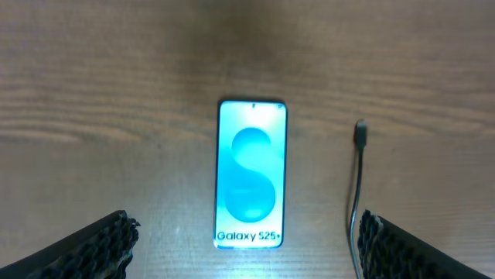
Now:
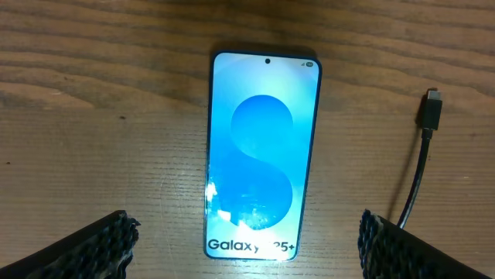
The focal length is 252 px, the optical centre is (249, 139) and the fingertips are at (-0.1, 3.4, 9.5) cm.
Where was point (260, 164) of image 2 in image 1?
[252, 173]
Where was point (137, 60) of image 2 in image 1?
[170, 109]
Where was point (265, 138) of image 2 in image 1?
[254, 155]
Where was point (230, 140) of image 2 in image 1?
[231, 157]
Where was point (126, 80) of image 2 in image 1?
[163, 121]
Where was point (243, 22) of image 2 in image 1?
[237, 84]
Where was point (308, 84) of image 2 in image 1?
[280, 120]
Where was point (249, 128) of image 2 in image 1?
[243, 149]
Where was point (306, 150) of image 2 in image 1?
[282, 162]
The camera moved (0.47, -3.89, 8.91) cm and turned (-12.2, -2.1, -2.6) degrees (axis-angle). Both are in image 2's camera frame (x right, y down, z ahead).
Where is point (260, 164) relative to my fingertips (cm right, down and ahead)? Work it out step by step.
In image 1: (252, 173)
Lens distortion: small
Corrected for the turn = (252, 173) rotated by (12.2, 2.1, 2.6) degrees = (261, 119)
Parallax in y = 119 - 164 = -45 px
Pixels from centre = 119 - 139 = -20 px
Depth = (focal length * move down - pixels from centre * move ahead) / parallax = (252 * (-3.89) - (-20) * 8.91) / (-45) = (-980.28 - (-178.2)) / (-45) = -802.08 / (-45) = 17.8 cm
Right of the camera = (x - centre x) * depth / focal length = (260 - 249) * 17.8 / 252 = 0.8 cm
Down from the camera = (y - centre y) * depth / focal length = (164 - 139) * 17.8 / 252 = 1.8 cm
Offset = (right, down, depth) - fingertips = (0.8, 1.8, 17.8) - (-0.1, 3.4, 9.5) = (0.9, -1.6, 8.3) cm
Between the fingers? no
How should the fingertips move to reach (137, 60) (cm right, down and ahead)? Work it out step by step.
In image 1: (170, 109)
Lens distortion: small
Corrected for the turn = (170, 109) rotated by (12.2, 2.1, 2.6) degrees = (179, 49)
Parallax in x = 179 - 137 = 42 px
Pixels from centre = 179 - 249 = -70 px
Depth = (focal length * move right - pixels from centre * move ahead) / parallax = (252 * 0.47 - (-70) * 8.91) / 42 = (118.44 - (-623.7)) / 42 = 742.14 / 42 = 17.7 cm
Right of the camera = (x - centre x) * depth / focal length = (137 - 249) * 17.7 / 252 = -7.9 cm
Down from the camera = (y - centre y) * depth / focal length = (60 - 139) * 17.7 / 252 = -5.5 cm
Offset = (right, down, depth) - fingertips = (-7.9, -5.5, 17.7) - (-0.1, 3.4, 9.5) = (-7.8, -8.9, 8.2) cm
Between the fingers? no
